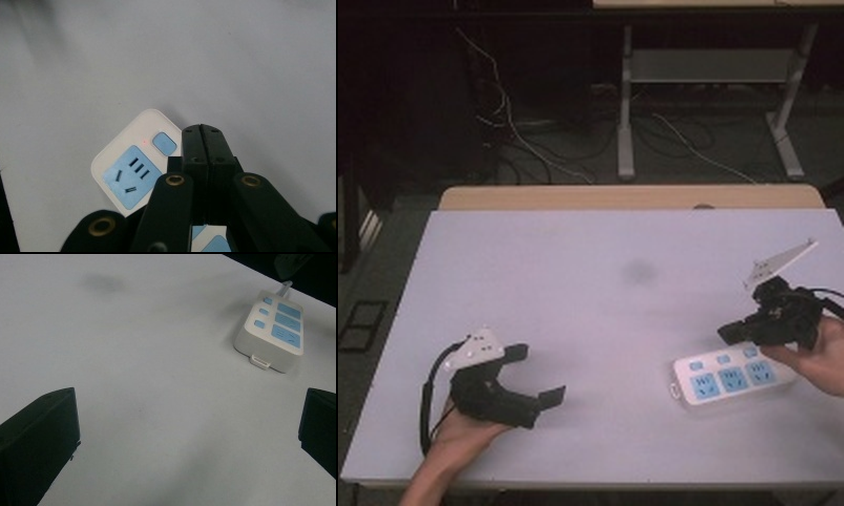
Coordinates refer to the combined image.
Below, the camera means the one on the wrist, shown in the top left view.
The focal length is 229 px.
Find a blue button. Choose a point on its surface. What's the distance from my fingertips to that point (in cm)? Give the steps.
Where the fingertips would meet: pixel (194, 139), depth ≈ 11.2 cm
Blue button: pixel (164, 143), depth ≈ 16.7 cm
Ahead = object depth - fingertip depth = 16.7 - 11.2 = 5.5 cm
Right of the fingertips ≈ -1.7 cm
Down from the fingertips ≈ 0.6 cm
Distance = √(ahead² + right² + down²) = √(5.5² + (-1.7)² + 0.6²) = 5.8 cm
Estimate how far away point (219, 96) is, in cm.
20.2
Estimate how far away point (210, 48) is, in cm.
22.0
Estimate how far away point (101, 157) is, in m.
0.17
